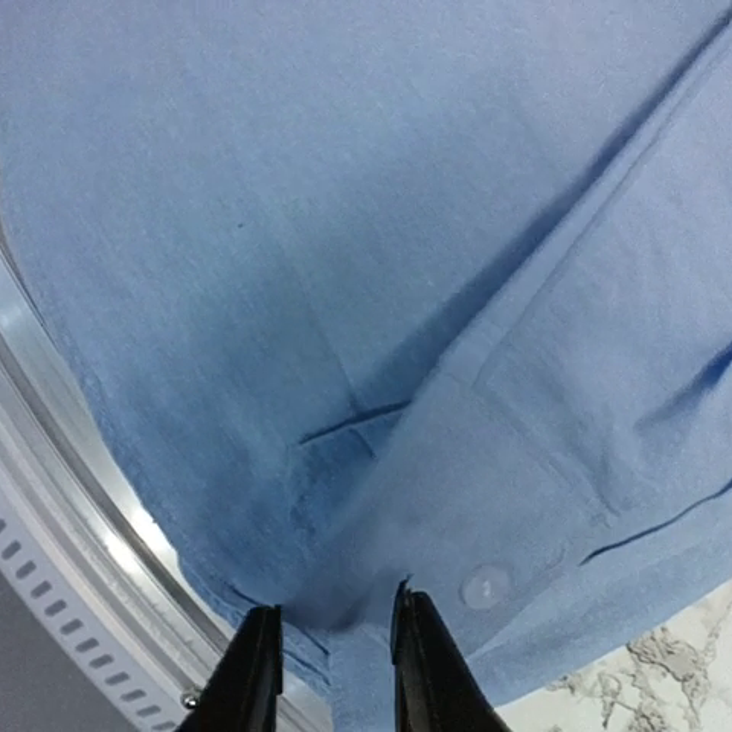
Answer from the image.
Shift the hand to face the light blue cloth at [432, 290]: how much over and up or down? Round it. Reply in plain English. It needs 3 cm right and 4 cm up.
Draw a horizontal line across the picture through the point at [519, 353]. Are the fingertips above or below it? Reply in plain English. The fingertips appear below the point at [519, 353] in the picture.
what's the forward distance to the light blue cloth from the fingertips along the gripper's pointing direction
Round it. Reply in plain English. The light blue cloth: 7 cm.
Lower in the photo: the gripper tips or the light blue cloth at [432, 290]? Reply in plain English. In the photo, the gripper tips appear lower than the light blue cloth at [432, 290].
